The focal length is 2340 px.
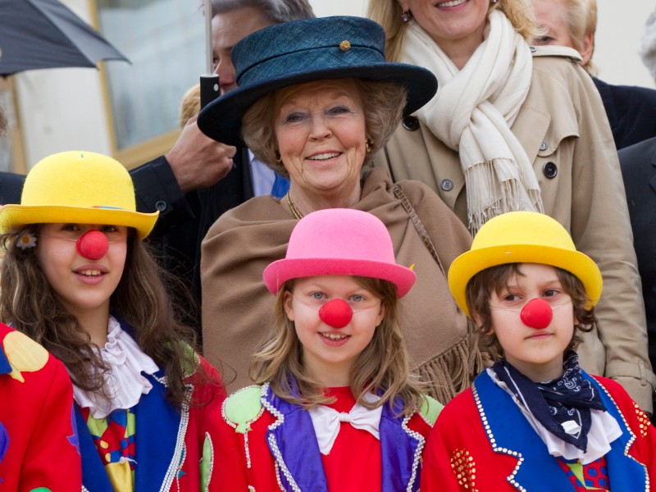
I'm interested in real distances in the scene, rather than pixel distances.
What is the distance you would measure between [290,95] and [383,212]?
1.66ft

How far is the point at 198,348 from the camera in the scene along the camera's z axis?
8062mm

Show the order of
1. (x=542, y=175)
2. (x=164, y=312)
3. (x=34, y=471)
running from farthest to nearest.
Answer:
(x=542, y=175) → (x=164, y=312) → (x=34, y=471)

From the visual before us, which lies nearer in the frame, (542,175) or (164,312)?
(164,312)

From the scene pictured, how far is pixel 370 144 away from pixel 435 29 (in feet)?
2.76

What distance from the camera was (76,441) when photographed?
6.05 m

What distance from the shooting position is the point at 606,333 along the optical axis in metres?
7.98

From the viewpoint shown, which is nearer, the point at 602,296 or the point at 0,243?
the point at 0,243

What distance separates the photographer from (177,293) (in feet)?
28.4

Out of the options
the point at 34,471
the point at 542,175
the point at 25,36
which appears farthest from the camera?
the point at 25,36

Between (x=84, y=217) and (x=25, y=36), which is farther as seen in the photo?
(x=25, y=36)

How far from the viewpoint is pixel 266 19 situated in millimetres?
9359

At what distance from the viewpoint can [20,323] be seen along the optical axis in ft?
21.5

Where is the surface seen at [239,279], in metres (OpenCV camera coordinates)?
(-0.30, 0.11, 7.86)

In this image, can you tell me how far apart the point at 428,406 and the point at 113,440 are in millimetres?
906

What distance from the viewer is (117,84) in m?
22.9

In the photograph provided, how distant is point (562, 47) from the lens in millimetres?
9008

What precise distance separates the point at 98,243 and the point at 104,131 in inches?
666

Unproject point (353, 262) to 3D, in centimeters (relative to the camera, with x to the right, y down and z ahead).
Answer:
(7, 5, 634)

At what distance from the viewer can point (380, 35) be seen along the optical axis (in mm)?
8102

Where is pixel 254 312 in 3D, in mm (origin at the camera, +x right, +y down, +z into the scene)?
(-241, 217, 7672)

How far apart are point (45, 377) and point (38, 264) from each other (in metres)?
0.70

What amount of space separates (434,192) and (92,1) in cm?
1484
